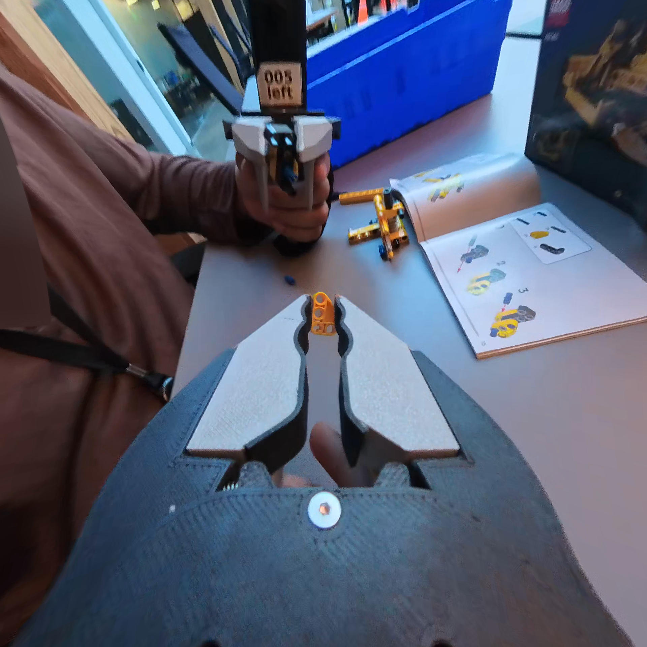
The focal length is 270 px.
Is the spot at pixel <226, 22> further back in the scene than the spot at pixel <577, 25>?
Yes
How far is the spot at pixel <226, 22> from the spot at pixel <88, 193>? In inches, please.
Roughly 225.8 in
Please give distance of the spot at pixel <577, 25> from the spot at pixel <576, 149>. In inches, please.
Roughly 3.0 in
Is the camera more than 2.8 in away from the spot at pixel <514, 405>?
Yes
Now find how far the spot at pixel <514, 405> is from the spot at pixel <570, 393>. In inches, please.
Roughly 1.1 in
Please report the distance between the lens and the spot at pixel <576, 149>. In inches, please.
Roughly 8.4 in
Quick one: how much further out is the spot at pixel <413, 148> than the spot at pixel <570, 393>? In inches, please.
Roughly 8.6 in
